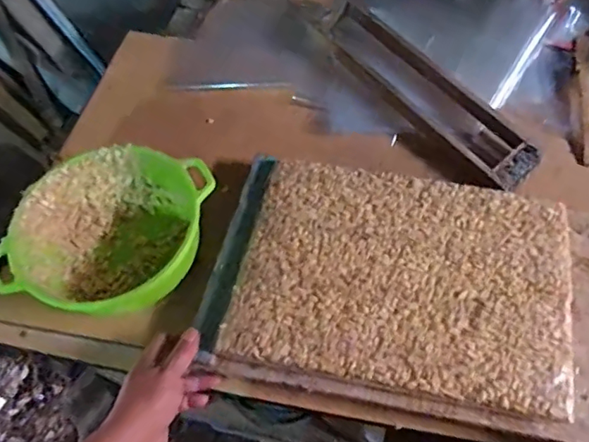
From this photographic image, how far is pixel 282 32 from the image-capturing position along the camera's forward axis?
0.86 m

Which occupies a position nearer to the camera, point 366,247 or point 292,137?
point 366,247

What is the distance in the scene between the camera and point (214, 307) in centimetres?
62.7

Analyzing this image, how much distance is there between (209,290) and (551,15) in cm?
63.0

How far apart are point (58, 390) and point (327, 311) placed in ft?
4.05

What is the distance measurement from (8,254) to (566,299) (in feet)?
2.06

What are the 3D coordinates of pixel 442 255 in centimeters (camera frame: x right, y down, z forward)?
(17.2, 4.0, 59.8)

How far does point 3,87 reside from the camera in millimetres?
1608

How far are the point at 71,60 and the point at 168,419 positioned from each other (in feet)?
3.48

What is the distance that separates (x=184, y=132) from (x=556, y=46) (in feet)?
1.93

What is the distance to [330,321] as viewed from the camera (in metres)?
0.57

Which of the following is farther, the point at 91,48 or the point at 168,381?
the point at 91,48

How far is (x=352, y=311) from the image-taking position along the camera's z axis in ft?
1.89

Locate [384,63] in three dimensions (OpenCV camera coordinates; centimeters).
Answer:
(14.3, -25.2, 81.2)

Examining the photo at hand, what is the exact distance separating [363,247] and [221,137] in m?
0.30

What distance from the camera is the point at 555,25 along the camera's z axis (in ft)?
2.54

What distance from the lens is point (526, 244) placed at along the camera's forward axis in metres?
0.59

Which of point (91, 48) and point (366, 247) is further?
point (91, 48)

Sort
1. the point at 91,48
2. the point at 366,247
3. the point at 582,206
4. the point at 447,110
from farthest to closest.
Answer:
1. the point at 91,48
2. the point at 447,110
3. the point at 582,206
4. the point at 366,247

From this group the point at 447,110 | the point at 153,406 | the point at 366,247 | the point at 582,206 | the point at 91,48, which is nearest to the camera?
the point at 153,406

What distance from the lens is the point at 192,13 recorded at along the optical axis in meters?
0.97

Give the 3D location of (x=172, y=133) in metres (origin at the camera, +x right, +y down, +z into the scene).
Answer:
(-0.177, -0.129, 0.784)

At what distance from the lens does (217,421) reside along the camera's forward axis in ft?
4.28
